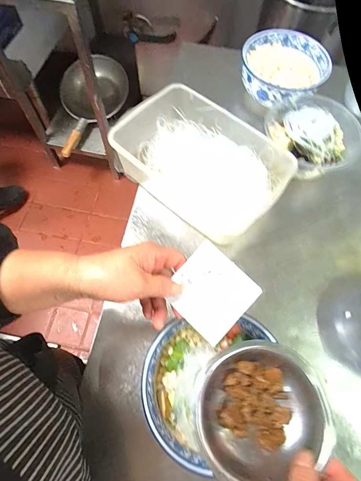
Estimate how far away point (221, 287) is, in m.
0.302
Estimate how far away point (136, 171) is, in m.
0.469
